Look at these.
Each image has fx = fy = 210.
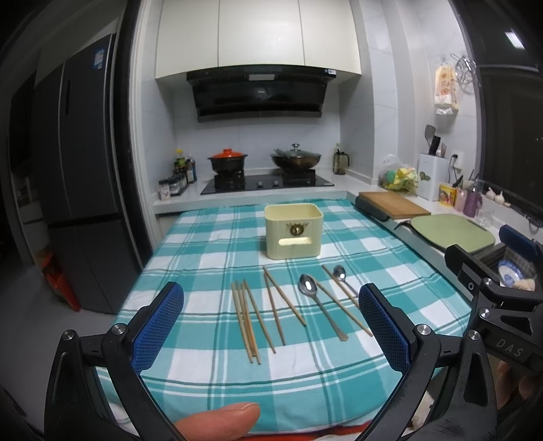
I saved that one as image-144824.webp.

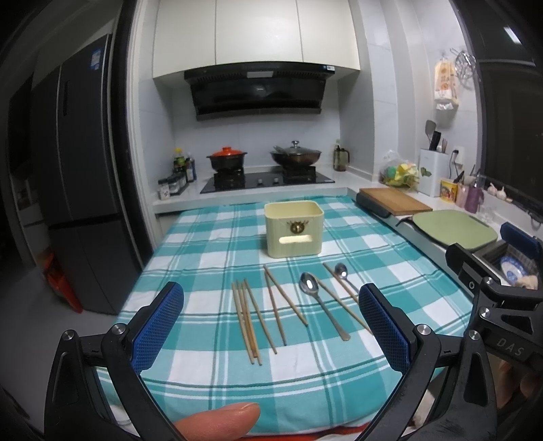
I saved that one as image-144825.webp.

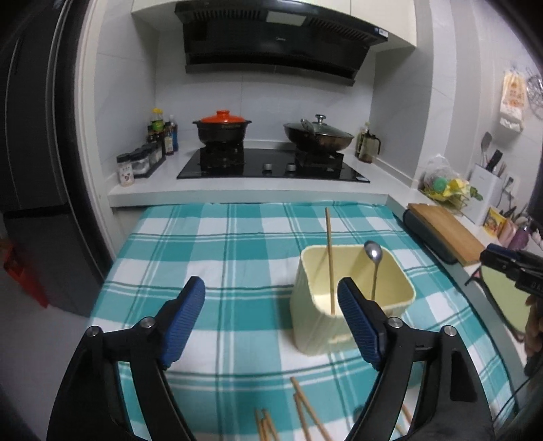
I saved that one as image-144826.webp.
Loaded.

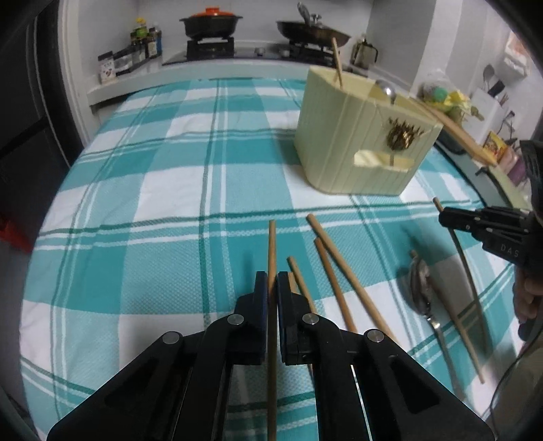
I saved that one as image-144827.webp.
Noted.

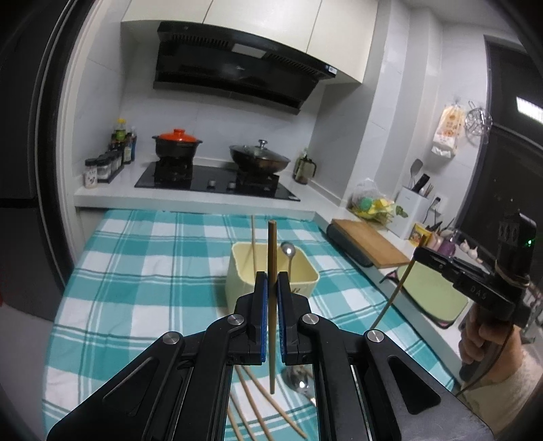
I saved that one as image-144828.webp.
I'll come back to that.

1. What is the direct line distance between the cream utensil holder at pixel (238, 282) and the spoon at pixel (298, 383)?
approx. 21.1 centimetres
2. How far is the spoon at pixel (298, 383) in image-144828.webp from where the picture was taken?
approx. 27.7 centimetres
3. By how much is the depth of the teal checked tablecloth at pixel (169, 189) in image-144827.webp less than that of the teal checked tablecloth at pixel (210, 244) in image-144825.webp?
45.4 centimetres
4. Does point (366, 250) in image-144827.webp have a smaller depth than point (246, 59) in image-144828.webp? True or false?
true
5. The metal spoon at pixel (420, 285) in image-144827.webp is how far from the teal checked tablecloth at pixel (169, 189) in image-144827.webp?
approx. 28.3 centimetres
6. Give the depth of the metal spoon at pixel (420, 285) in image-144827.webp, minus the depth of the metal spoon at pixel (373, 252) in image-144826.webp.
-15.2 centimetres
